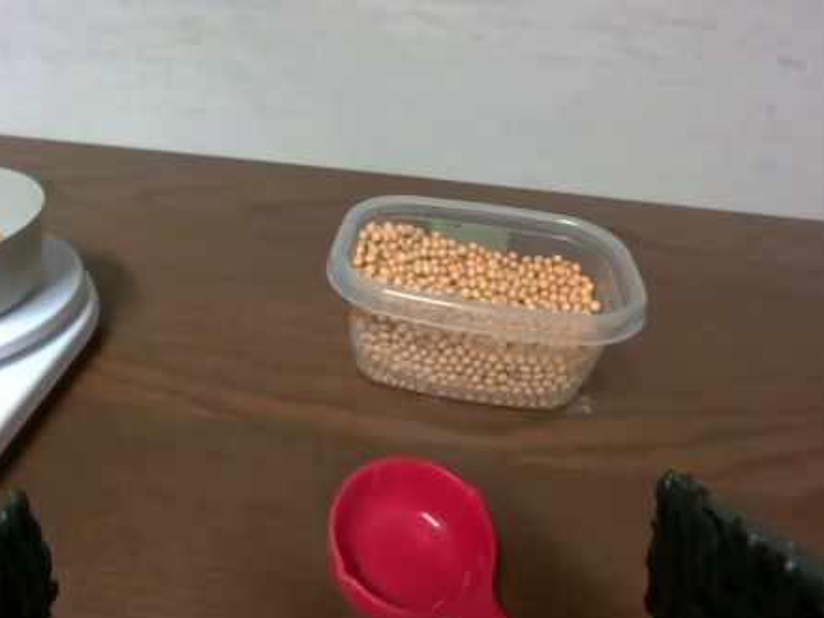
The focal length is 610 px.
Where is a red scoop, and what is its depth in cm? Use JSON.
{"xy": [410, 525], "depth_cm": 26.1}
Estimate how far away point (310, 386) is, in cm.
34.0
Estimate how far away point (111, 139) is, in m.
0.61
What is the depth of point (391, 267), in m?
0.34
